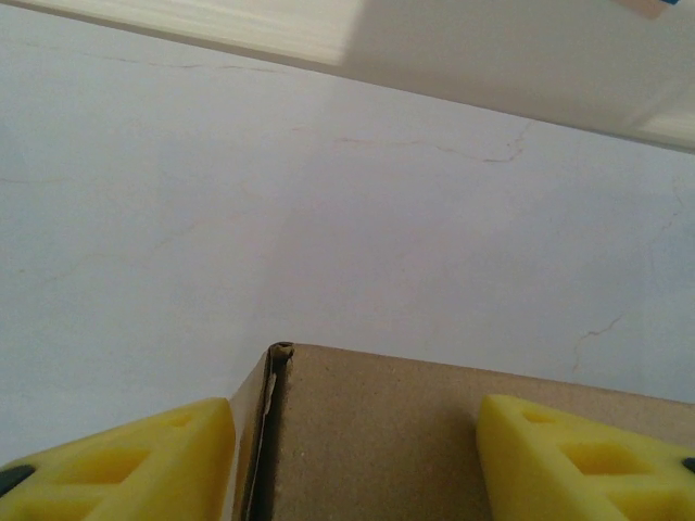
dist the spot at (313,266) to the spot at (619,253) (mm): 300
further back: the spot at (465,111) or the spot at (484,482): spot at (465,111)
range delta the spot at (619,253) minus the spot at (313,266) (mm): 117
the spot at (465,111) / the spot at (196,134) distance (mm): 250
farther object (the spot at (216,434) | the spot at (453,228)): spot at (453,228)
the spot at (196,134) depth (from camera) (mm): 290
